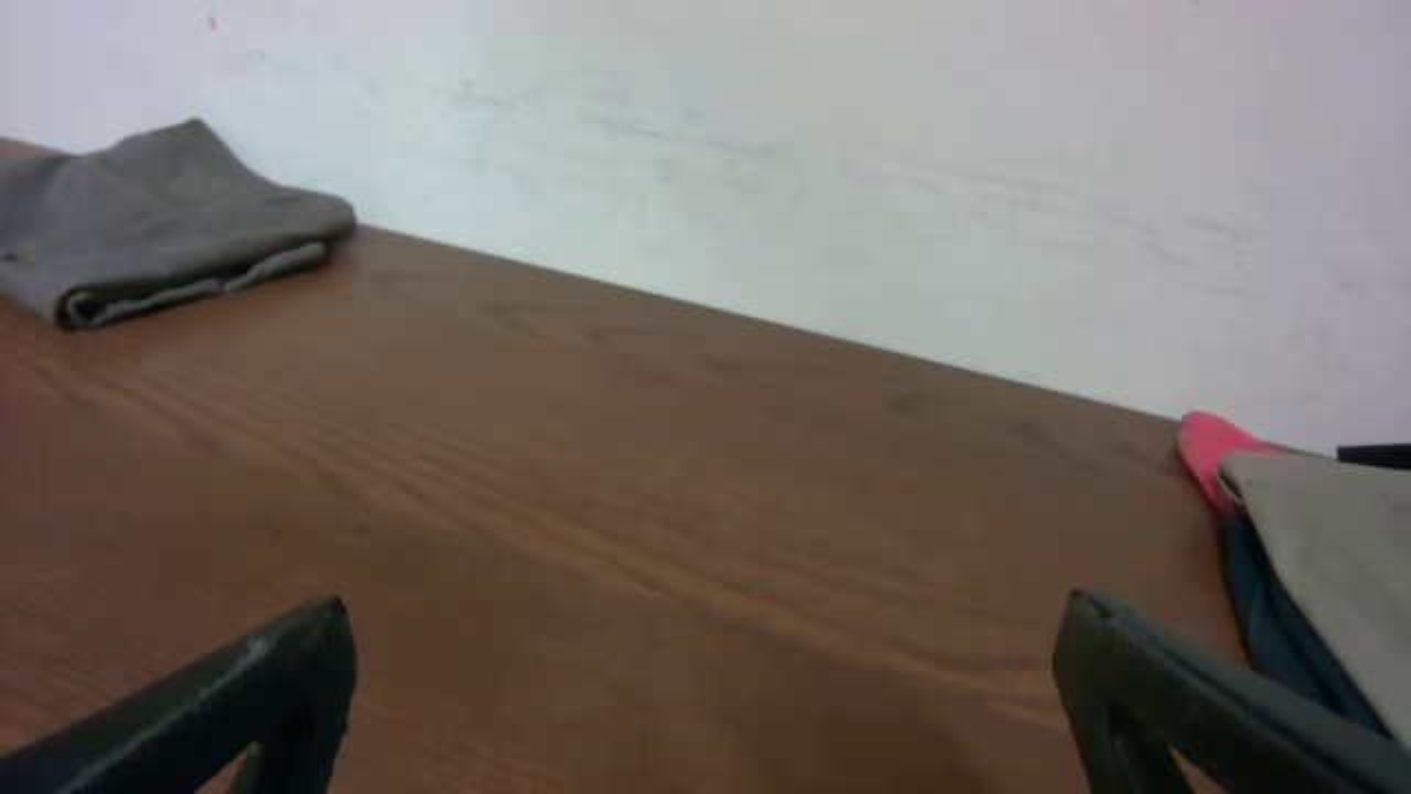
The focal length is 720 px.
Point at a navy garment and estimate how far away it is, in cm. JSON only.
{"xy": [1290, 653], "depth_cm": 33.1}
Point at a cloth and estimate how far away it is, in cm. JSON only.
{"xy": [148, 228], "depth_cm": 55.8}
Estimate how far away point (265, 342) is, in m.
0.489
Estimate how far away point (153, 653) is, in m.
0.274
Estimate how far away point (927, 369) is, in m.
0.583
